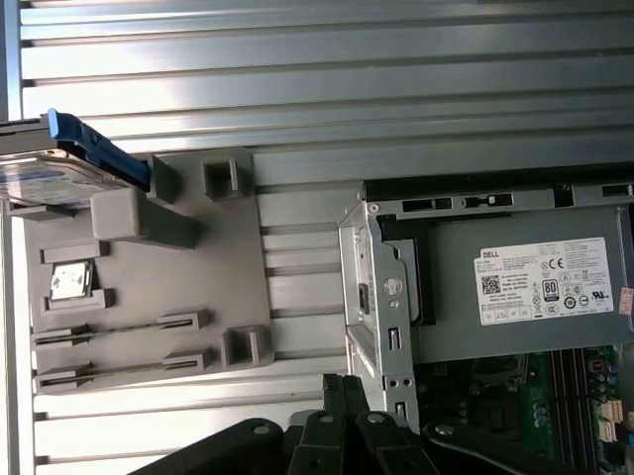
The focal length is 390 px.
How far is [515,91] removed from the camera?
0.386 meters

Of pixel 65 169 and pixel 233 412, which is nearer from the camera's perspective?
pixel 65 169

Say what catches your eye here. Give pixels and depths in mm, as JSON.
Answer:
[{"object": "grey fixture plate", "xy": [149, 277], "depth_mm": 362}, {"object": "disk", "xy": [47, 181], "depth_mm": 268}]

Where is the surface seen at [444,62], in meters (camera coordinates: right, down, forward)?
(0.126, -0.179, 0.386)

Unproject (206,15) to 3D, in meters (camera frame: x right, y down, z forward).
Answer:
(-0.109, -0.224, 0.382)

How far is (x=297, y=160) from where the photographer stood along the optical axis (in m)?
0.378

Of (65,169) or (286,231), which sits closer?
(65,169)

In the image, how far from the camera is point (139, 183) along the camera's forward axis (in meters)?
0.321

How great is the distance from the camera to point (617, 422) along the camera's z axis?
1.147 ft

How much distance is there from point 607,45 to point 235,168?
1.287 feet

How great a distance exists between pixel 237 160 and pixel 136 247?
124 millimetres

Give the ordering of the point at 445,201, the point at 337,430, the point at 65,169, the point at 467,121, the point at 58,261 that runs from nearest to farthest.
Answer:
the point at 337,430 → the point at 445,201 → the point at 65,169 → the point at 58,261 → the point at 467,121

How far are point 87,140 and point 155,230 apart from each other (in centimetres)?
6.7

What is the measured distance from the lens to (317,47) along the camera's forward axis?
1.259 feet

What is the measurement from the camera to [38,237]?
0.361 m

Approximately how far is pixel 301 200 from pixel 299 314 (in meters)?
0.108

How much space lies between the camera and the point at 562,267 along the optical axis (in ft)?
0.723

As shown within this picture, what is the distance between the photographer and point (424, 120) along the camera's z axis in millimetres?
383
